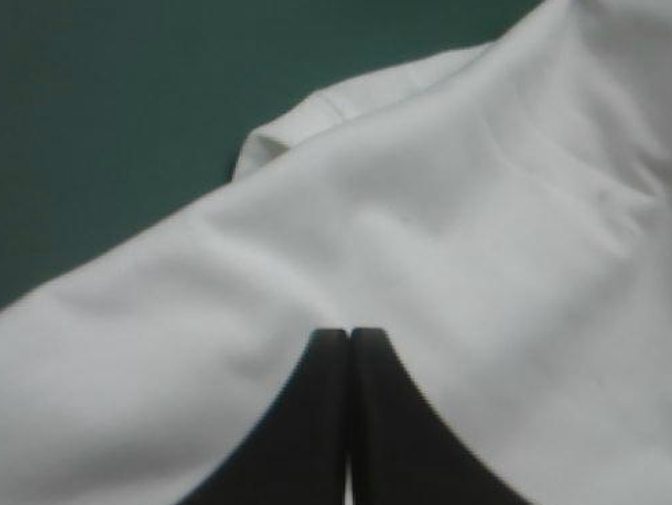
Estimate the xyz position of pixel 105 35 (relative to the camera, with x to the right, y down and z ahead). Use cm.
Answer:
(-7.2, -6.8, 20.6)

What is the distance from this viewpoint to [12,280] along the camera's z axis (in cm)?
18.6

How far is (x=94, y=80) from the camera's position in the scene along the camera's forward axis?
0.664 feet

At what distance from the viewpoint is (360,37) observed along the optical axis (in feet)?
0.786

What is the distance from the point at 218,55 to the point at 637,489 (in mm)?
208

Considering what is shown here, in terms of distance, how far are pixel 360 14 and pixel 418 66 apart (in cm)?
2.9

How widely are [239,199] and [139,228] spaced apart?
30 mm

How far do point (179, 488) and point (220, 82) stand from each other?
12.3cm

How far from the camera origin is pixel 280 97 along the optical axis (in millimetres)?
224

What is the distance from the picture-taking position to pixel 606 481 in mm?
238

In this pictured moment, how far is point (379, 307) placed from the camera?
221mm

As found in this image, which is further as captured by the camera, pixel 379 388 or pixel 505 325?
pixel 505 325

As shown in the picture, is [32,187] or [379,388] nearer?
[379,388]

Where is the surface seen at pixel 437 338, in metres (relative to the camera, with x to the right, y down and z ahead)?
(0.034, 0.029, 0.224)

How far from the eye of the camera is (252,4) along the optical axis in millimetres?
226

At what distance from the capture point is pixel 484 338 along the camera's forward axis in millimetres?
228

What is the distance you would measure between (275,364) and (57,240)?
0.237 ft

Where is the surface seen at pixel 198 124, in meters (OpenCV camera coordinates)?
(-0.044, -0.041, 0.212)

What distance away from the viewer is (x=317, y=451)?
80mm

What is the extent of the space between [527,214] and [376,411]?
18.0cm

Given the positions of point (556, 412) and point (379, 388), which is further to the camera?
point (556, 412)
